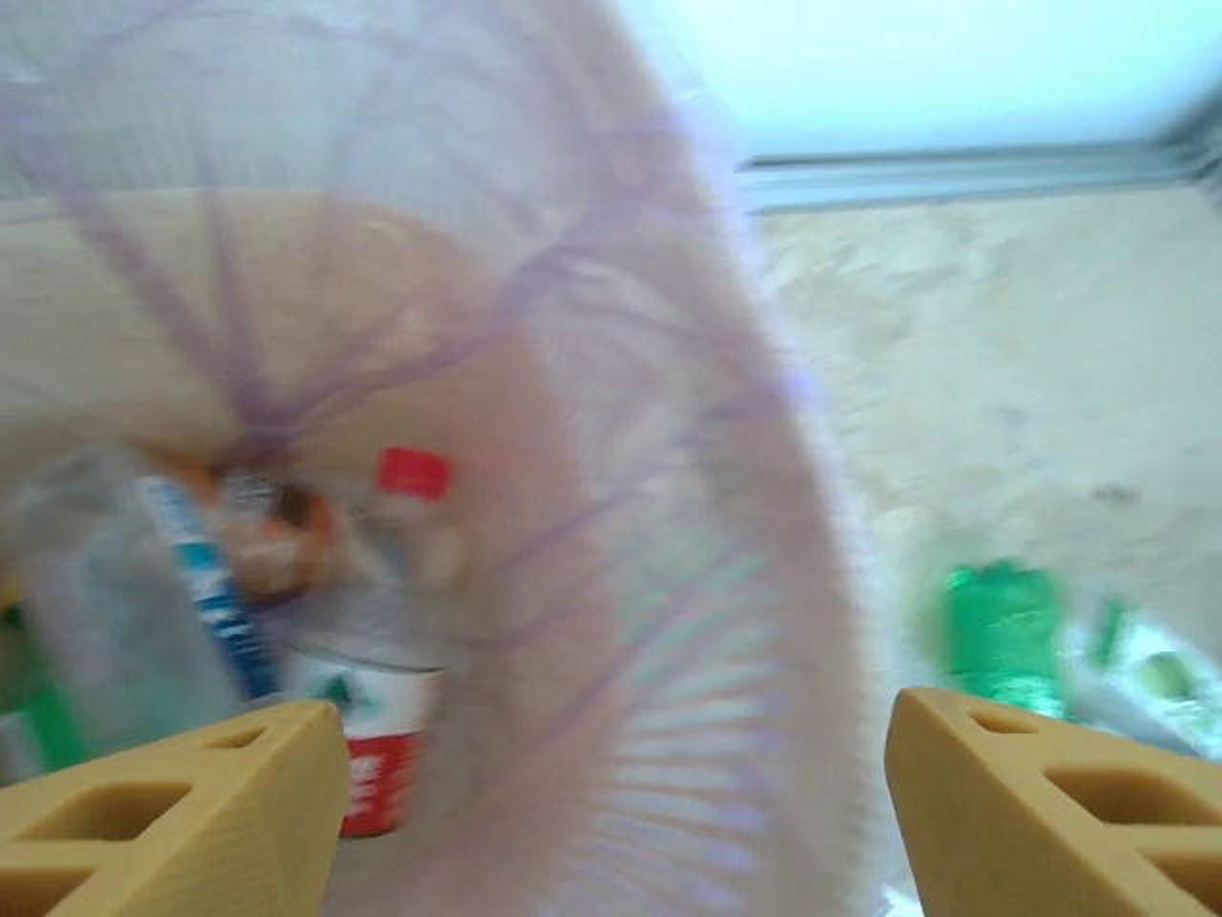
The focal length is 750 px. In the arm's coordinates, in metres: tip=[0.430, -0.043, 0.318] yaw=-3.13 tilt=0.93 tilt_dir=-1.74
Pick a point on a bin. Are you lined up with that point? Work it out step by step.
Bin: pixel (631, 574)
Going straight down, the gripper lands at: (466, 788)
Error right in the picture ≈ 0.021 m
Error up in the picture ≈ 0.041 m
Picture right, in the arm's axes = (cos(yaw), sin(yaw)) = (cos(-3.13), sin(-3.13)) = (-1.000, -0.012)
Picture up, in the arm's axes = (-sin(yaw), cos(yaw)) = (0.012, -1.000)
Move = error right * picture right + error up * picture up = 0.021 * (-1.000, -0.012) + 0.041 * (0.012, -1.000) = (-0.021, -0.041) m
Target = tip + move = (0.430, -0.043) + (-0.021, -0.041) = (0.409, -0.084) m
Distance to move = sqrt((-0.021)^2 + (-0.041)^2) = 0.046 m
Lined up (within 0.02 m)? 0.046 >= 0.02, so no
